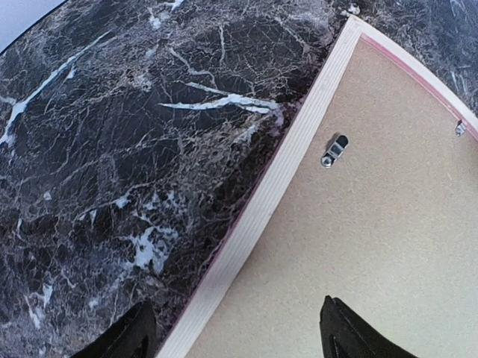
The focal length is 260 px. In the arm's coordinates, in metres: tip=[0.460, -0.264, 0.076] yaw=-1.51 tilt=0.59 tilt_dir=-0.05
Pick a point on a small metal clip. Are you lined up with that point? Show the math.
Small metal clip: at (334, 152)
Where the gripper would land: (232, 287)
Error right in the image ~ 0.065 m
Error up in the image ~ 0.078 m
Image right, in the arm's axes = (cos(yaw), sin(yaw)) = (cos(-1.51), sin(-1.51)) = (0.061, -0.998)
Image up, in the arm's axes = (-sin(yaw), cos(yaw)) = (0.998, 0.061)
Move = error right * image right + error up * image up = 0.065 * (0.061, -0.998) + 0.078 * (0.998, 0.061) = (0.082, -0.060) m
Target = tip + move = (0.460, -0.264) + (0.082, -0.060) = (0.542, -0.324) m
Length of the move = sqrt(0.082**2 + (-0.060)**2) = 0.102 m
Lined up (within 0.02 m)? 0.102 >= 0.02, so no
